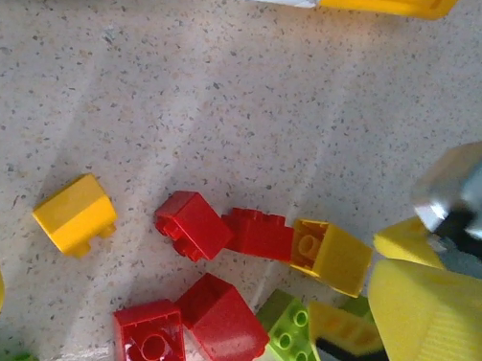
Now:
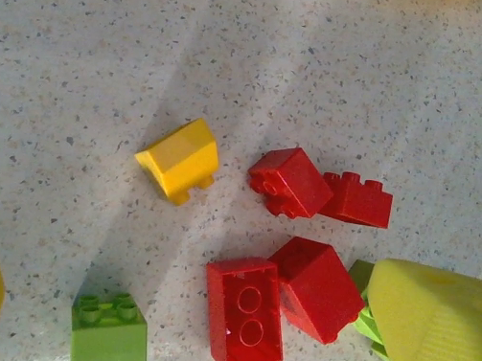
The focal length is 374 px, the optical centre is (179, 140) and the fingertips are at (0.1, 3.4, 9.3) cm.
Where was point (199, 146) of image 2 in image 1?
[88, 203]
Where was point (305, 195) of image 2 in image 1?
[203, 239]
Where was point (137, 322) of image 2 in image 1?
out of view
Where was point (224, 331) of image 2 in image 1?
out of view
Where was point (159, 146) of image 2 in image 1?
[49, 204]
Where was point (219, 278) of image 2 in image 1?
[121, 329]
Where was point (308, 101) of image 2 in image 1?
[214, 136]
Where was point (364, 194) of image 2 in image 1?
[265, 231]
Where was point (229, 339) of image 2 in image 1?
out of view
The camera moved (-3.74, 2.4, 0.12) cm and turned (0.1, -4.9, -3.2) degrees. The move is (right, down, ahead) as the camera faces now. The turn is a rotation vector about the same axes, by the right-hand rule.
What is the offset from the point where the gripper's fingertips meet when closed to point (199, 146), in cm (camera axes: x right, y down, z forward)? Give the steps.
Same point in image 1: (88, 203)
Lens distortion: small
Corrected for the turn = (88, 203) rotated by (-0.1, 4.9, 3.2) degrees = (118, 198)
Disparity in x = 118 − 199 = -81 px
Pixels from centre = 118 − 179 = -61 px
Depth = (focal length × move right − pixels from centre × move ahead) / disparity = (374 × (-3.74) − (-61) × 0.12) / (-81) = (-1398.76 − (-7.32)) / (-81) = -1391.44 / (-81) = 17.2 cm
Right of the camera = (x − centre x) × depth / focal length = (199 − 179) × 17.2 / 374 = 0.9 cm
Down from the camera = (y − centre y) × depth / focal length = (146 − 140) × 17.2 / 374 = 0.3 cm
Offset = (right, down, depth) − fingertips = (0.9, 0.3, 17.2) − (0.1, 3.4, 9.3) = (0.8, -3.1, 7.9) cm
Would the fingertips close on that exact spot? no
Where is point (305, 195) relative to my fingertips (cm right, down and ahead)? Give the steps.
Same point in image 1: (203, 239)
Lens distortion: small
Corrected for the turn = (203, 239) rotated by (-0.1, 4.9, 3.2) degrees = (230, 243)
Disparity in x = 230 − 305 = -75 px
Pixels from centre = 230 − 179 = 51 px
Depth = (focal length × move right − pixels from centre × move ahead) / disparity = (374 × (-3.74) − 51 × 0.12) / (-75) = (-1398.76 − 6.12) / (-75) = -1404.88 / (-75) = 18.7 cm
Right of the camera = (x − centre x) × depth / focal length = (305 − 179) × 18.7 / 374 = 6.3 cm
Down from the camera = (y − centre y) × depth / focal length = (195 − 140) × 18.7 / 374 = 2.8 cm
Offset = (right, down, depth) − fingertips = (6.3, 2.8, 18.7) − (0.1, 3.4, 9.3) = (6.2, -0.6, 9.4) cm
Would the fingertips close on that exact spot? no
